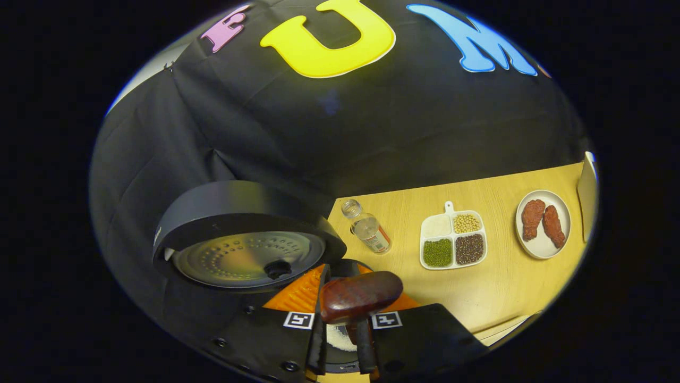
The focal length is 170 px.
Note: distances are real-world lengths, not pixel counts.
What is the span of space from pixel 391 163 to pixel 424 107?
224 millimetres

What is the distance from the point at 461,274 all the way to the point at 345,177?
0.503 m

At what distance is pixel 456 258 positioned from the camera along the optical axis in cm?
28.7

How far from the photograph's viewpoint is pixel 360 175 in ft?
1.906

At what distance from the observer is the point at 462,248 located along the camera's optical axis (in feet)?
0.965

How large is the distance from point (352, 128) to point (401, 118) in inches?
5.60

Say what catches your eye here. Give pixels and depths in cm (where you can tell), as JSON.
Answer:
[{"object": "wooden spoon", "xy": [360, 297], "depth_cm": 6.0}, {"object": "plate", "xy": [543, 224]}, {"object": "bottle", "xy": [367, 230], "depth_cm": 34.5}]

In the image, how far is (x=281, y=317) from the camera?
5.8 cm

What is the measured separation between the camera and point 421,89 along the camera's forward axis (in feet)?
1.003

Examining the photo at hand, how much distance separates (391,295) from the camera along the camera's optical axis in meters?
0.061

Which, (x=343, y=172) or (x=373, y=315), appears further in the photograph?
(x=343, y=172)

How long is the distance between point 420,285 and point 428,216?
21.0cm

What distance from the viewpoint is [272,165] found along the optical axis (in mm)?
620

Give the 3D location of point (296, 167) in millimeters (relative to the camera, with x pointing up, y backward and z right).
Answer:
(117, -625, -172)

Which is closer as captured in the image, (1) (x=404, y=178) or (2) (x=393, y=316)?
(2) (x=393, y=316)

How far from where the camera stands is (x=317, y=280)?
0.109 meters

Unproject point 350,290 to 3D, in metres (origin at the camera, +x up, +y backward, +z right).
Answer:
(-0.048, -0.065, 0.004)

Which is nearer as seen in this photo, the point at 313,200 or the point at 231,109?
the point at 231,109
